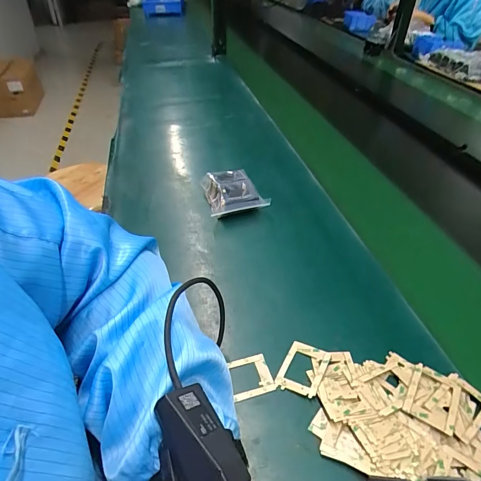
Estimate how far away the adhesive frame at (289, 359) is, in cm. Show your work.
Opposite edges: (312, 346), (293, 392)
True size ≈ 4.8 cm
Size in the image = sqrt((312 - 293)^2 + (392 - 346)^2) = 50 px
Focal length ≈ 350 px
Distance = focal length * true size / size in the image = 350 * 4.8 / 50 = 33.6 cm
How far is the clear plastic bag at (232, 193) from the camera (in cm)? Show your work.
Opposite edges: (211, 213), (271, 199)
True size ≈ 9.8 cm
Size in the image = sqrt((271 - 211)^2 + (213 - 199)^2) = 62 px
Distance = focal length * true size / size in the image = 350 * 9.8 / 62 = 55.3 cm
